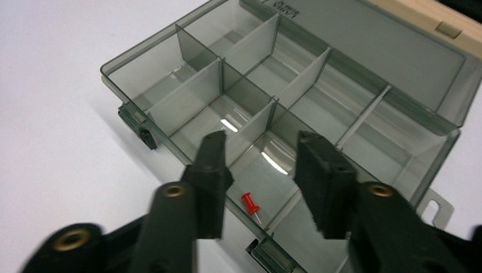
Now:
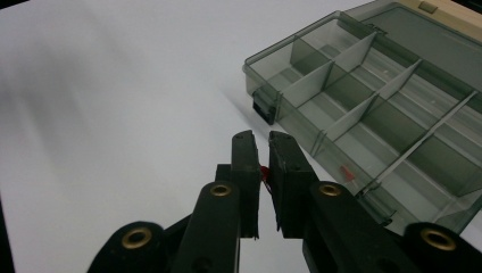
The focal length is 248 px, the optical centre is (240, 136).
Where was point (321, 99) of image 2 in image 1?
[222, 104]
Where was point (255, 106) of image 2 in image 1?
[131, 125]
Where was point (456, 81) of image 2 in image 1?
[370, 73]
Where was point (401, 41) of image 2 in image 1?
[318, 20]
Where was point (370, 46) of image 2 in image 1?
[276, 31]
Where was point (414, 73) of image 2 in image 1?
[326, 64]
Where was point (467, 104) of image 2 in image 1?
[384, 99]
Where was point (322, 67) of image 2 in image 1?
[206, 69]
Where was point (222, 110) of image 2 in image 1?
[91, 134]
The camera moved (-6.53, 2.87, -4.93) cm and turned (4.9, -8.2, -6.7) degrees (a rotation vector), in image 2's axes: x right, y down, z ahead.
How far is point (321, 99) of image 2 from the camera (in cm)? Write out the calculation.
Same point in image 1: (222, 104)
Lens distortion: small
Without the rotation = (222, 104) rotated by (-4.9, 8.2, 6.7) degrees = (260, 126)
Shift in x = 260 − 321 = -61 px
Pixels from centre = 260 − 240 = 20 px
Depth = (focal length × move right − pixels from centre × move ahead) / shift = (248 × (-6.53) − 20 × (-4.93)) / (-61) = (-1619.44 − (-98.6)) / (-61) = -1520.84 / (-61) = 24.9 cm
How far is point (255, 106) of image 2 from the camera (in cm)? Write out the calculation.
Same point in image 1: (131, 125)
Lens distortion: small
Without the rotation = (131, 125) rotated by (-4.9, 8.2, 6.7) degrees = (172, 136)
Shift in x = 172 − 255 = -83 px
Pixels from centre = 172 − 240 = -68 px
Depth = (focal length × move right − pixels from centre × move ahead) / shift = (248 × (-6.53) − (-68) × (-4.93)) / (-83) = (-1619.44 − 335.24) / (-83) = -1954.68 / (-83) = 23.6 cm
